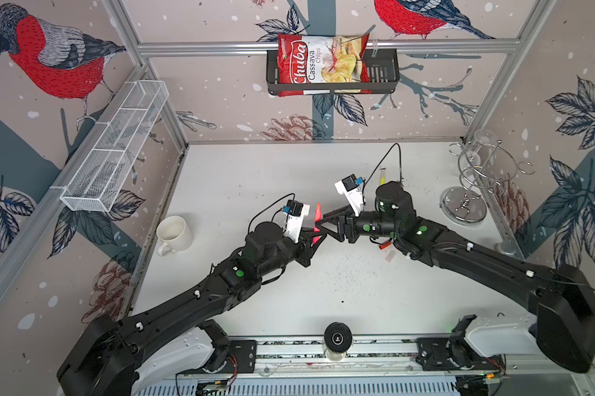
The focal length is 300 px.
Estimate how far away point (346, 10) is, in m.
0.899
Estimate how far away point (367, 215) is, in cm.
68.2
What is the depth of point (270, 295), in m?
0.846
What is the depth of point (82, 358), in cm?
42.3
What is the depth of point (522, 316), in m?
0.531
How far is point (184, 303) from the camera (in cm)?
50.2
